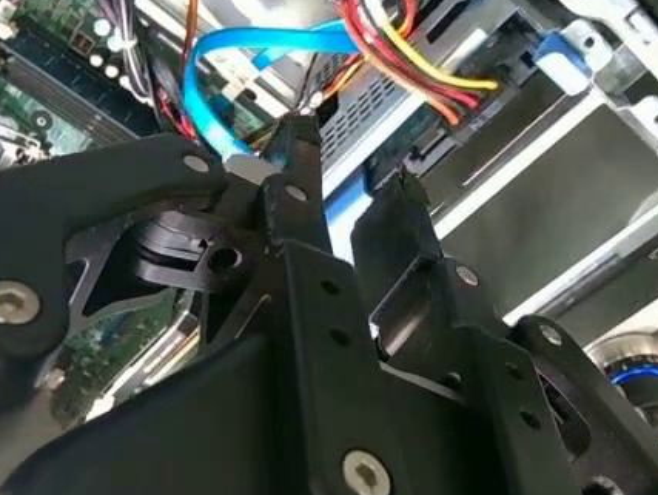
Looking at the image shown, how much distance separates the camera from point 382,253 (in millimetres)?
138

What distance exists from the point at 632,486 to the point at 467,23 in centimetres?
14.7

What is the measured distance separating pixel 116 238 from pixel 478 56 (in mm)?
147

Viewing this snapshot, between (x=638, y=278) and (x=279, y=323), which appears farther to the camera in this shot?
(x=638, y=278)

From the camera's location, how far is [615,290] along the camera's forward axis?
0.681ft

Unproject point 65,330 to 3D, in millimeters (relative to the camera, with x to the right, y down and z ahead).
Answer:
(-29, 9, 67)

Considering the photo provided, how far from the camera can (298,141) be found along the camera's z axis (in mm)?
140

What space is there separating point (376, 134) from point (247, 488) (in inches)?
5.99

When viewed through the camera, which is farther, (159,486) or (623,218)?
(623,218)

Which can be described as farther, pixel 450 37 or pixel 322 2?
pixel 322 2

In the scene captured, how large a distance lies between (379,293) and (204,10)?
24.4 centimetres

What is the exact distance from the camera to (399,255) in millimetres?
132

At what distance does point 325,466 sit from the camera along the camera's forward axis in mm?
63

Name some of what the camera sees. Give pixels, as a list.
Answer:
- blue cable (264, 36)

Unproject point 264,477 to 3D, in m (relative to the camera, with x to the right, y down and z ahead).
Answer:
(-0.007, 0.024, 0.066)

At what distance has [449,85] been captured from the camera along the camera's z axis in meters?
0.183

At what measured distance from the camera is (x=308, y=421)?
0.067 m

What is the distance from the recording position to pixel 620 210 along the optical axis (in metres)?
0.231
